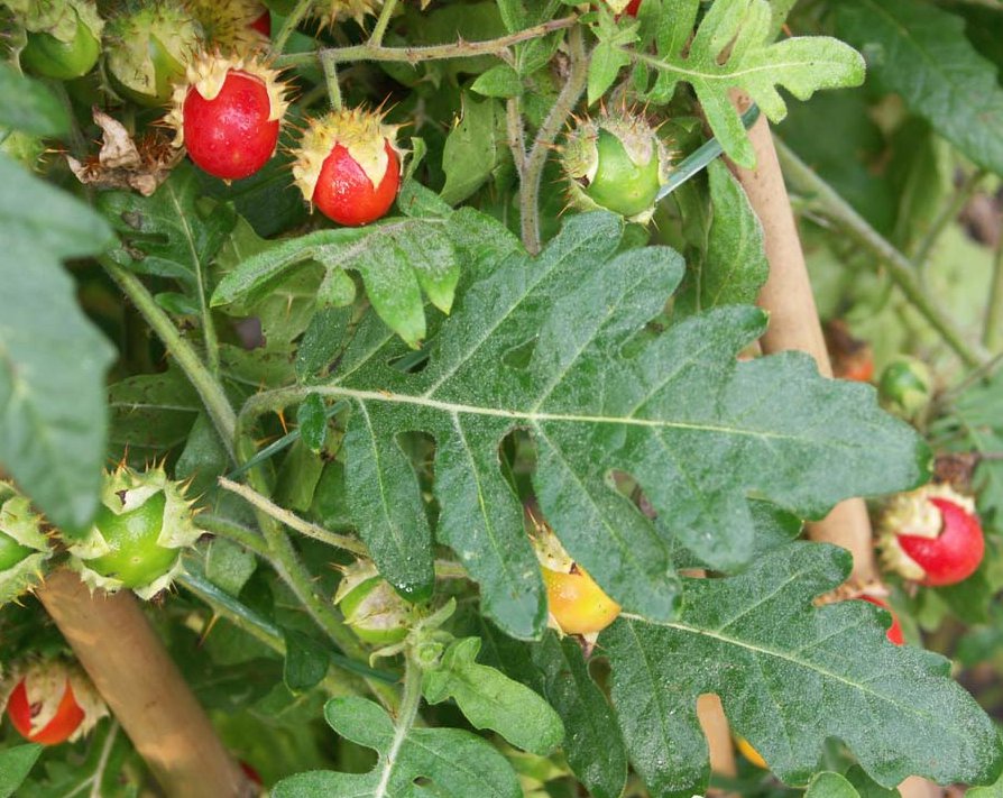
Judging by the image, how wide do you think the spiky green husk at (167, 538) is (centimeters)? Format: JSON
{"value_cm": 2.3}
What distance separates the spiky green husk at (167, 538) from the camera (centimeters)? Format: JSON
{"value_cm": 29.8}
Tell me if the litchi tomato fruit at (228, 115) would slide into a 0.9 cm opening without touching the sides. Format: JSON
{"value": false}
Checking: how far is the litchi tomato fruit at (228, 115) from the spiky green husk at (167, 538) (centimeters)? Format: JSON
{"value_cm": 7.5}
